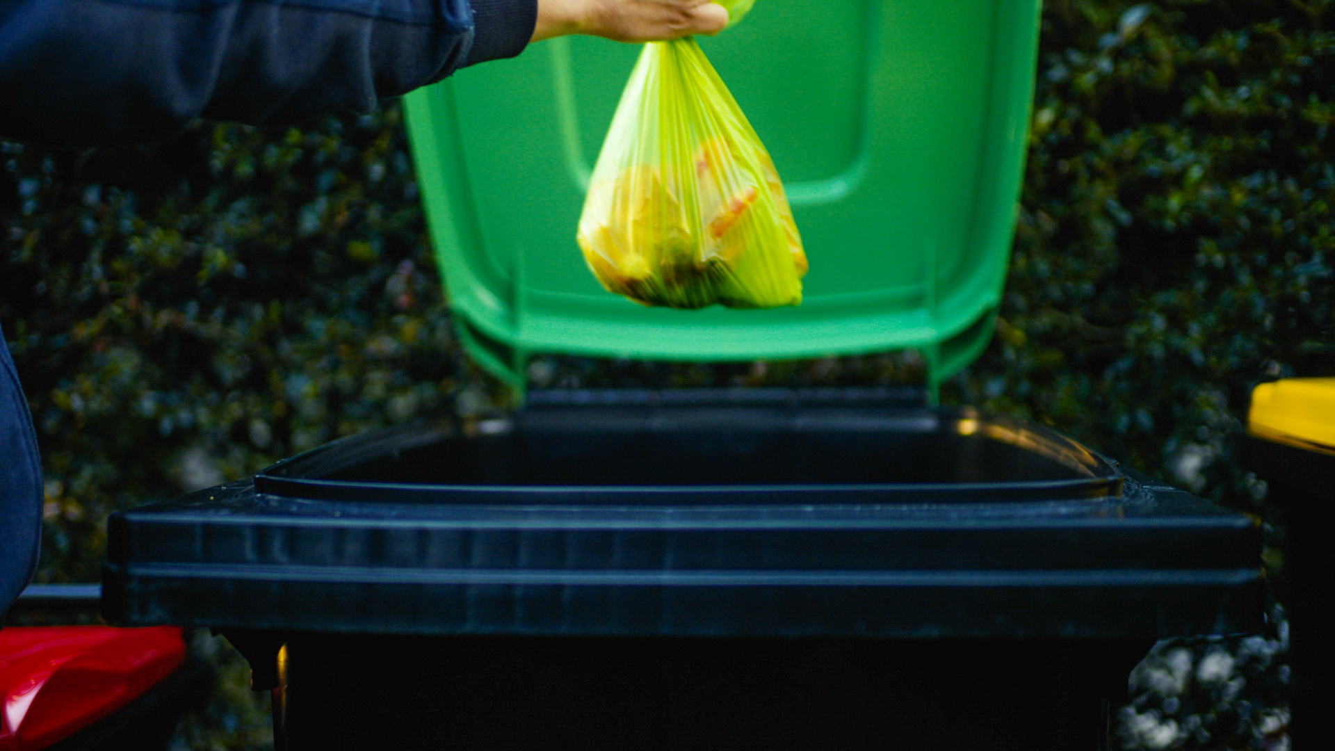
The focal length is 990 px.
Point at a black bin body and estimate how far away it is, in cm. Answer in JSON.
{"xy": [696, 575], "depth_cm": 53.1}
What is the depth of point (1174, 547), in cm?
51.9
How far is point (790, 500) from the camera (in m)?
0.566
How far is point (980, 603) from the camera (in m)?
0.524
